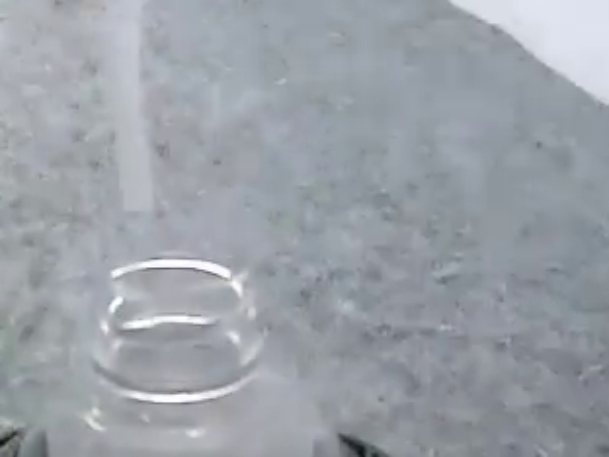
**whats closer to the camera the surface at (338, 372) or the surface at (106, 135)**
surface at (338, 372)

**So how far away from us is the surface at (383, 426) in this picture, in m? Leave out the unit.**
0.262

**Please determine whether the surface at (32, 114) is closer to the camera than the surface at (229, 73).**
Yes

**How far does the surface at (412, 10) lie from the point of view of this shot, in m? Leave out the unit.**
0.437

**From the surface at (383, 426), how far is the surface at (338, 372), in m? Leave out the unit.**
0.022

